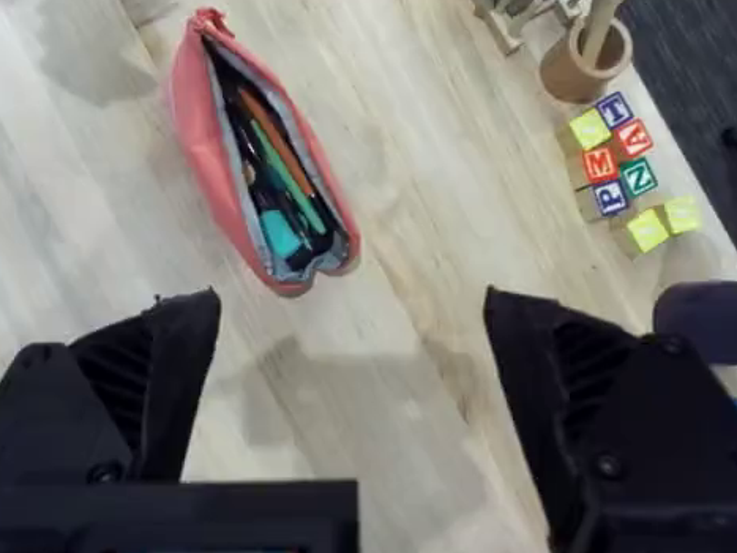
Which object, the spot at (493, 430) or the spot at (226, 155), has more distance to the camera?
The spot at (493, 430).

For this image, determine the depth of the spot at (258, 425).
Roughly 0.492 m.

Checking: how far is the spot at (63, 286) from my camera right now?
Roughly 0.477 m.

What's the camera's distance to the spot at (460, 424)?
Roughly 0.516 m.

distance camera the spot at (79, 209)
Roughly 0.483 m.

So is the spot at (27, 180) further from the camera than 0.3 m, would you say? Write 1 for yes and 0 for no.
1

